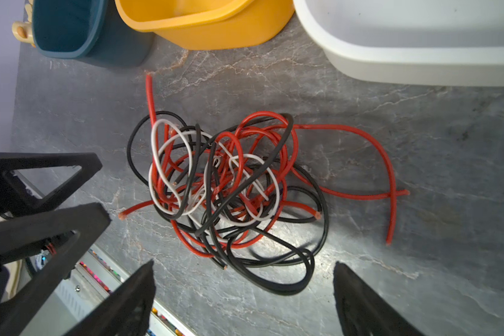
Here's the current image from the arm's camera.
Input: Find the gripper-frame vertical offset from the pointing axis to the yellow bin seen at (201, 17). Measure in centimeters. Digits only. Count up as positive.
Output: 10.6
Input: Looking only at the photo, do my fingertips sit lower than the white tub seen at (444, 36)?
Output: yes
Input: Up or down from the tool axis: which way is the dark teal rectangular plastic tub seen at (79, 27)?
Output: up
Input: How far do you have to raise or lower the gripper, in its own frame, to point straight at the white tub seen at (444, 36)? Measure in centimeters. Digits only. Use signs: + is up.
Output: 9.6
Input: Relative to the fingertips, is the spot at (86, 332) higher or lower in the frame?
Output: lower
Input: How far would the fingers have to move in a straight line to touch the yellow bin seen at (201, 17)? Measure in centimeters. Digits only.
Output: 14.5
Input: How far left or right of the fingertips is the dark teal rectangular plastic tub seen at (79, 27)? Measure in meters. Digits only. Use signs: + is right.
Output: -0.234
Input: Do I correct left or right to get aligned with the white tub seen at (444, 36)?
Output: right
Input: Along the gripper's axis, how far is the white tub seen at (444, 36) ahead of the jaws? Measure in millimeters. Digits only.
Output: 82
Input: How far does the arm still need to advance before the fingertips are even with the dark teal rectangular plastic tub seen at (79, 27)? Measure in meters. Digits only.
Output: 0.281
